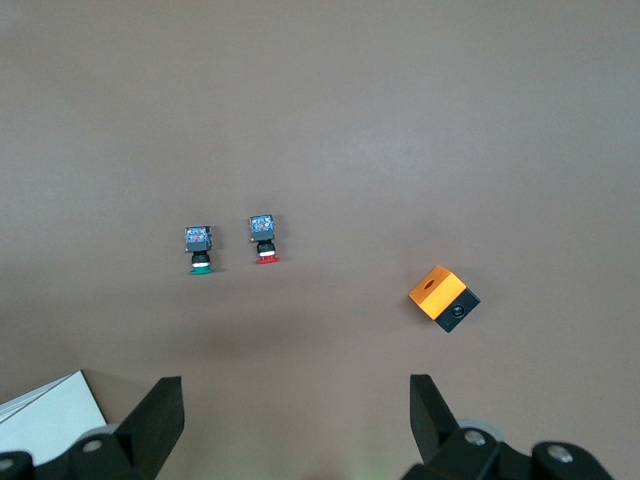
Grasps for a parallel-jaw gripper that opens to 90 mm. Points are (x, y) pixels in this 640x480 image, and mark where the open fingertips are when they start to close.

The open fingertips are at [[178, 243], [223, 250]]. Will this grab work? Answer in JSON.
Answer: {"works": true}

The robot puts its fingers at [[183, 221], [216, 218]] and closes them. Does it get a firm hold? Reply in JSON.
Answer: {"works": false, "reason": "slips"}

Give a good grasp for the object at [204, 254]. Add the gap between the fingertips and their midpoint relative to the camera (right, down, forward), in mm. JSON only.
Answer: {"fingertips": [[183, 241], [219, 260]], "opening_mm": 68, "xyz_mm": [-203, 16, 648]}

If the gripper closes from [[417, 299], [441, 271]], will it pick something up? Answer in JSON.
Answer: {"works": false, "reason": "too_narrow"}

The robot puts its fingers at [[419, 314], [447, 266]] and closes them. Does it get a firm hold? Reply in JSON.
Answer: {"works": true}

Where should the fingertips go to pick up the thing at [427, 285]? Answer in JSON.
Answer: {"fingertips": [[429, 322], [458, 274]]}

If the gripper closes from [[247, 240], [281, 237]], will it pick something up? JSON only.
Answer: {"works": true}

